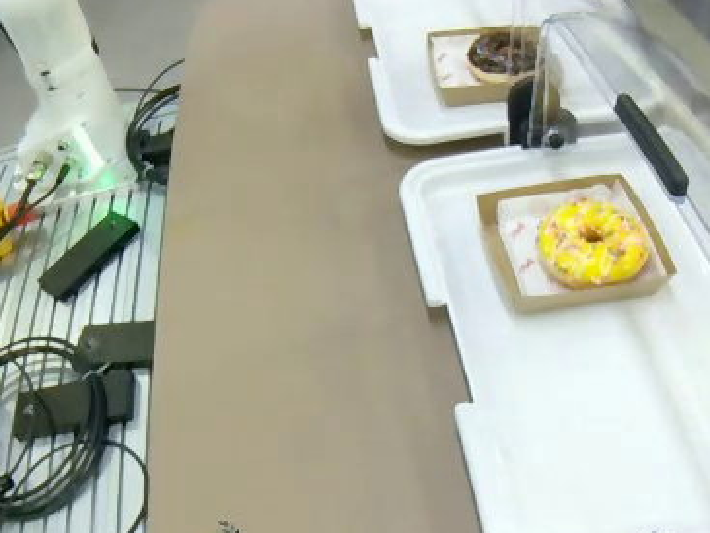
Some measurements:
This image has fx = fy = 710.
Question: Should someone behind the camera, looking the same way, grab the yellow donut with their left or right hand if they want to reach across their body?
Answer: left

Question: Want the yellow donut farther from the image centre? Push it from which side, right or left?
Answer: left

